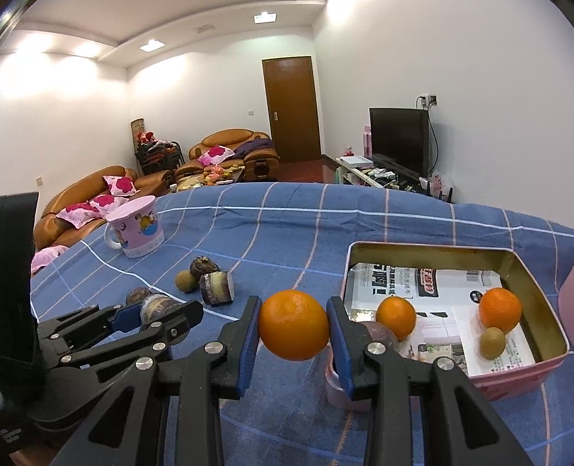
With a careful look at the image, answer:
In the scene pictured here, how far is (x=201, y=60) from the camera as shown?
325.8 centimetres

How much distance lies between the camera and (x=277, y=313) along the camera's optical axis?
0.10m

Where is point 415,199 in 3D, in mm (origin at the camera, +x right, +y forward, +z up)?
(168, 276, 45)

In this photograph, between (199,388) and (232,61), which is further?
(232,61)

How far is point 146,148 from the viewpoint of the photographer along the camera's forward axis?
11.102ft

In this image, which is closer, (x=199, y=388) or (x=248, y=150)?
(x=199, y=388)

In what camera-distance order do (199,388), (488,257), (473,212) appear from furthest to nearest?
(473,212)
(488,257)
(199,388)

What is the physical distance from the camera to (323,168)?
3.88 m

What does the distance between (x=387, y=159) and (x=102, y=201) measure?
2856 millimetres

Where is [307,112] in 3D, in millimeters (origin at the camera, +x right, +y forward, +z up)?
(373, 3979, 2238)

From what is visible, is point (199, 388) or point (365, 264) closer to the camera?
point (199, 388)

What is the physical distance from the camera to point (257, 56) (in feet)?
11.07

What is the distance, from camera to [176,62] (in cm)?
318.0

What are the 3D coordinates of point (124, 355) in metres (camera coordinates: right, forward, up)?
(-0.077, 0.080, -0.056)

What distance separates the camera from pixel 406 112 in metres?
1.30

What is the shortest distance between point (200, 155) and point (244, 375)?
4.01 meters

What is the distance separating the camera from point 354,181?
79.88 inches

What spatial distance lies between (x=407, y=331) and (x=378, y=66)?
7.856ft

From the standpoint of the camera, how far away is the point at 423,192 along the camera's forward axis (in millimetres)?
1219

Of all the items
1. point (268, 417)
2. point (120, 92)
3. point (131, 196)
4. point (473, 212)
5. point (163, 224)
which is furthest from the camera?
point (120, 92)

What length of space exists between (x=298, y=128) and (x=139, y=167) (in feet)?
10.16

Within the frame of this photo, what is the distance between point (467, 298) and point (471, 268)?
40mm

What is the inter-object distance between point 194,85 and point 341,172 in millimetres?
3260
